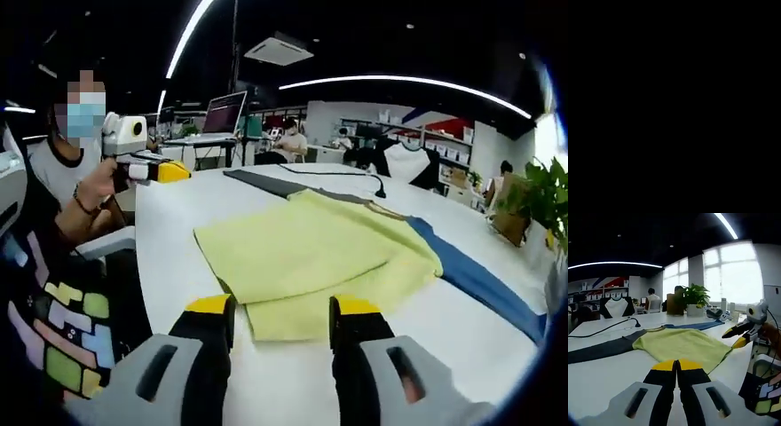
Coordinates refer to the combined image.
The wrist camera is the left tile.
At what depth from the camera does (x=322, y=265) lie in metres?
0.20

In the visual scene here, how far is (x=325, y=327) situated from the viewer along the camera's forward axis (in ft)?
0.41

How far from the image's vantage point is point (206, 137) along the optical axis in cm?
77.1

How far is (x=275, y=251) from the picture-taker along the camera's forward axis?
22.3cm

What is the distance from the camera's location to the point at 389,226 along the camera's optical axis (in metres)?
0.31

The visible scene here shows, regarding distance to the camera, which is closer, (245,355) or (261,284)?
(245,355)

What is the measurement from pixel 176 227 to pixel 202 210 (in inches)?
2.75

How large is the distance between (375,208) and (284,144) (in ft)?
8.10

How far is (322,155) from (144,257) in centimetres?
371.2

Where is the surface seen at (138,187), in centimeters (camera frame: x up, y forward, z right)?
(7.1, 42.6, -41.6)

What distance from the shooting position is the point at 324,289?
167 mm

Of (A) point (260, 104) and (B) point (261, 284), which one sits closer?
(B) point (261, 284)

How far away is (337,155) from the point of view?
346.5 centimetres

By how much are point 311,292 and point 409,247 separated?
0.19 meters

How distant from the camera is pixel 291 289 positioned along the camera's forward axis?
16.6 cm

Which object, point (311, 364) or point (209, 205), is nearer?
point (311, 364)

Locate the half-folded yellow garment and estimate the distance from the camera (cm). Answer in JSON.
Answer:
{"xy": [311, 253], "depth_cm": 22.3}

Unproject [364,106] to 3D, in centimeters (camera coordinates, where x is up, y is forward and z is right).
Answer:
(329.2, 472.1, 256.1)
